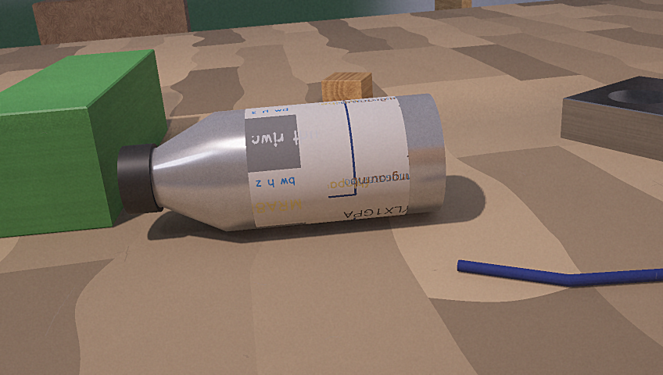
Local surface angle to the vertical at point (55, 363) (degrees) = 90
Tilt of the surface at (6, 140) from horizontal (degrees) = 90
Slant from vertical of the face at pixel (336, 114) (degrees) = 66
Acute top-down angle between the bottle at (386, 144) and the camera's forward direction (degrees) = 87
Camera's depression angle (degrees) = 21
